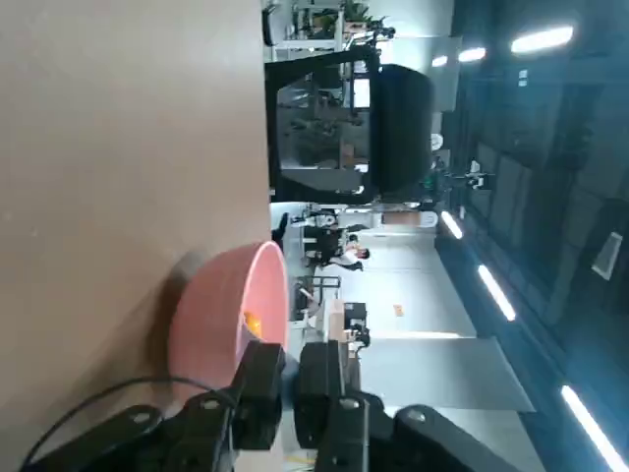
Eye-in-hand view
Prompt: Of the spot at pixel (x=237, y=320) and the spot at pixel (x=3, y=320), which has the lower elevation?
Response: spot at pixel (x=3, y=320)

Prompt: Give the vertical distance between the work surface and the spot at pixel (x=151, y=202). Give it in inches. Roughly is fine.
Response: 0

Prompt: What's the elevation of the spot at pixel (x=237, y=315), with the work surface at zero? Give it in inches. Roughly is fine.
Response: 2

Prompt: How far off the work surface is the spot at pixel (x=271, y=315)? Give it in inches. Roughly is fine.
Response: 2

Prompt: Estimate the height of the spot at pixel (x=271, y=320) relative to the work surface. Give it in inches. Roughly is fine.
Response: 2

